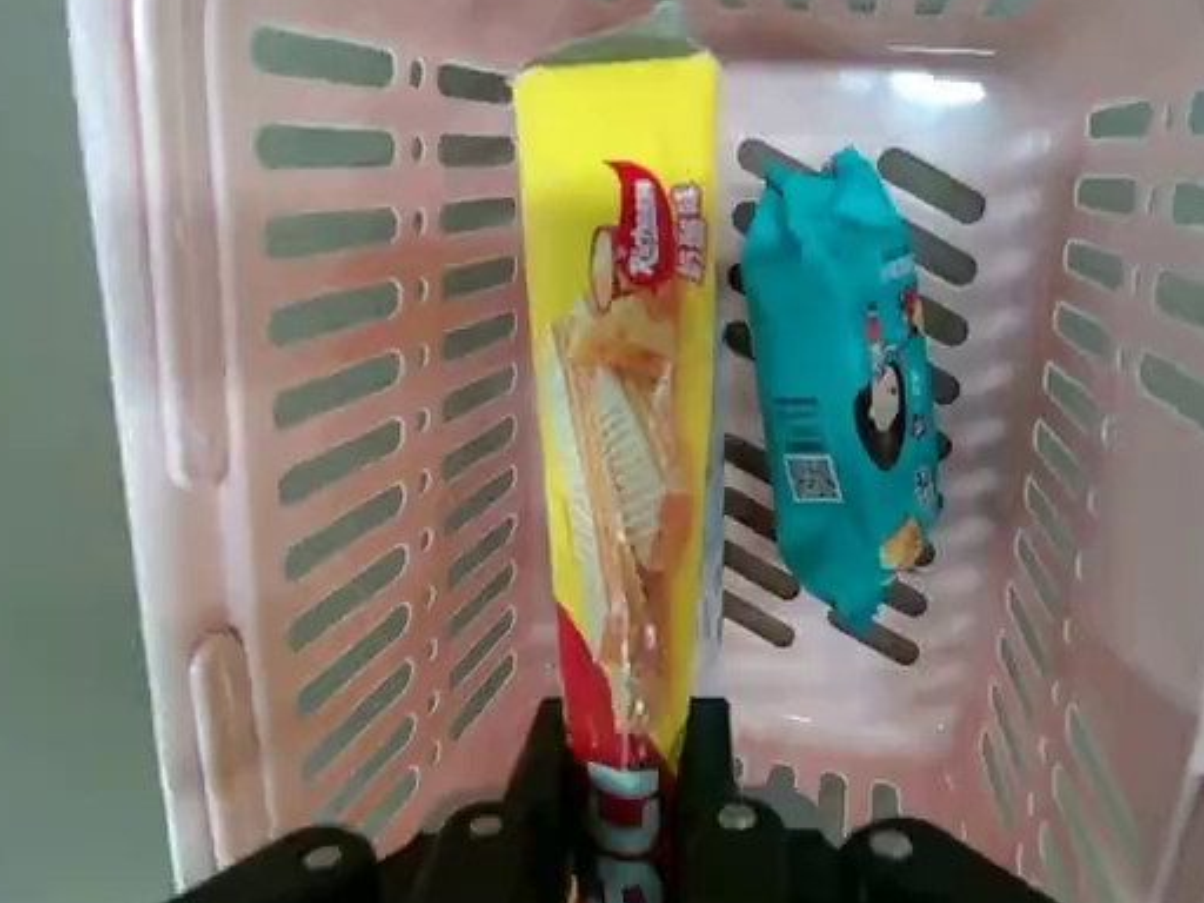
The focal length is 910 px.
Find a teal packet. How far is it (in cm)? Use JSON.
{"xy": [831, 271], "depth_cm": 22.9}
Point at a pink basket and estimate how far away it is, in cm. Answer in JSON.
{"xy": [1134, 78], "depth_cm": 19.9}
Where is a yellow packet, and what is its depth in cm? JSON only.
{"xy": [617, 137], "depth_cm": 11.8}
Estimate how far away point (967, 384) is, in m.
0.277
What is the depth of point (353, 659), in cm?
21.4
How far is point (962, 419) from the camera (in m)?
0.280
